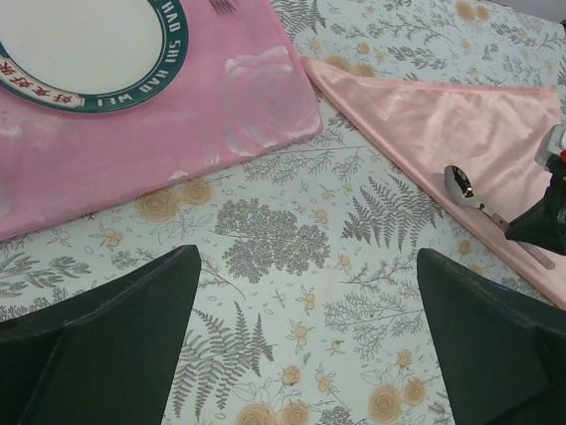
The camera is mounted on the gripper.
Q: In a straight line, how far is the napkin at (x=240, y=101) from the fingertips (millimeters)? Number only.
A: 328
